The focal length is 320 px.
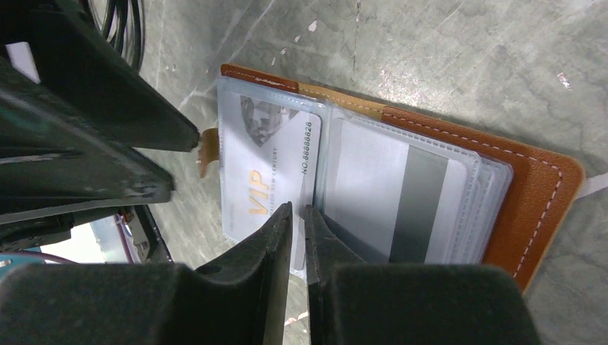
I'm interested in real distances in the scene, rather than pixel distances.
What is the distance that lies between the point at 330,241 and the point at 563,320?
2.77 inches

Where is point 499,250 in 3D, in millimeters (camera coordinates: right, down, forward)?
(55, 22, 88)

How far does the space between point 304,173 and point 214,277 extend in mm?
77

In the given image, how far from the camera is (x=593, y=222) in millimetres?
78

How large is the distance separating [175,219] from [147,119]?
0.560 ft

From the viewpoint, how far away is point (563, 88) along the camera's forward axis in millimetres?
76

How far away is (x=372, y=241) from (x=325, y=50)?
7.7 cm

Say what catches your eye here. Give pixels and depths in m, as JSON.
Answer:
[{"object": "pale plastic card", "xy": [269, 169], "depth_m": 0.153}]

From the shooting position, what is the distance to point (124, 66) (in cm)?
16.7

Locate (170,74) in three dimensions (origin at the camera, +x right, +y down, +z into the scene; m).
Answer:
(-0.101, -0.074, 0.240)

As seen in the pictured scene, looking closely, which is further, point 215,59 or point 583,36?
point 215,59

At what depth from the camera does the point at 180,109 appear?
0.794 ft

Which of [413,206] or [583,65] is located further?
[413,206]

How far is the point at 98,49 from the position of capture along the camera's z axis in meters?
0.157

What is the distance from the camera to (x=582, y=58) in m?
0.072

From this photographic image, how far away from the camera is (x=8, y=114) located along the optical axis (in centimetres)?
10.8

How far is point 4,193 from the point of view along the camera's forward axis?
12.2 cm

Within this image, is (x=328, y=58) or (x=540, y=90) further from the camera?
(x=328, y=58)
